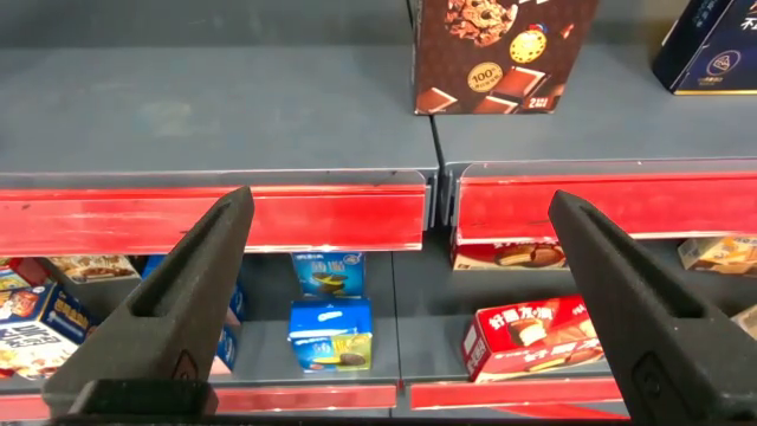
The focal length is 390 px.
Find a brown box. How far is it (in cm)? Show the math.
Position in the image: (498, 46)
Edges: (415, 57), (575, 57)
Span in pixels = 575 - 415 = 160 px
Physical span ~ 9.0 cm
Distance = focal length * physical span / span in pixels = 390 * 9.0 / 160 = 21.9 cm
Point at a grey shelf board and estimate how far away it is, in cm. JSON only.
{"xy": [234, 86], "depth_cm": 26.6}
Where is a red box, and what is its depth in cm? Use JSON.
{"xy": [529, 337], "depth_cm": 47.8}
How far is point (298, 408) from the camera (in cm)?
55.6
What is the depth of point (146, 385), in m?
0.06
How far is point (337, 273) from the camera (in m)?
0.55
